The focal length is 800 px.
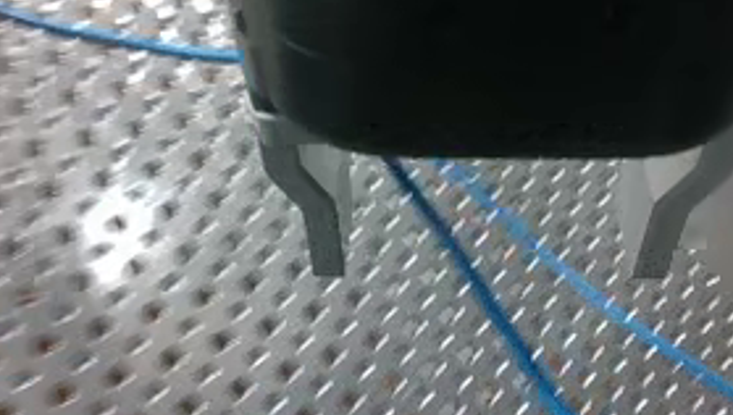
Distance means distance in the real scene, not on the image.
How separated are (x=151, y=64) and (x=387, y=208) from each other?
123mm

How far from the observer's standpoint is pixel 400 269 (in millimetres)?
358

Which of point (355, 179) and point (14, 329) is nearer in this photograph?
point (14, 329)

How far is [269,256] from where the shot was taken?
0.34 meters

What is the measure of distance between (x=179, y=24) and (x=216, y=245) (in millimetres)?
109

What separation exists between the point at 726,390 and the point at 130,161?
0.30 meters

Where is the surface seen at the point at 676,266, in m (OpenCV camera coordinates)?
(0.161, 0.031, 0.404)

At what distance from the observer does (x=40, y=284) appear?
0.31 m

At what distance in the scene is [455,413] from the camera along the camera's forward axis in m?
0.34

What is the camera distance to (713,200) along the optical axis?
431mm

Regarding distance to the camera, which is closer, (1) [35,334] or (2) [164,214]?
(1) [35,334]

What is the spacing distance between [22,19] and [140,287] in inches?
5.09

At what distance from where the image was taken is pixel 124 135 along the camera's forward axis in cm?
34.6

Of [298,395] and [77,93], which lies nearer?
[298,395]

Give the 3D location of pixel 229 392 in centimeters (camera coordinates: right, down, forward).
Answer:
(-5.3, 7.2, 31.6)

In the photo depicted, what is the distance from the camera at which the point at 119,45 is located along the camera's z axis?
0.36 metres

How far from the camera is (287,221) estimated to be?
1.153 ft

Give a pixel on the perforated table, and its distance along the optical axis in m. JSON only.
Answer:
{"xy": [64, 371], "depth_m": 0.303}
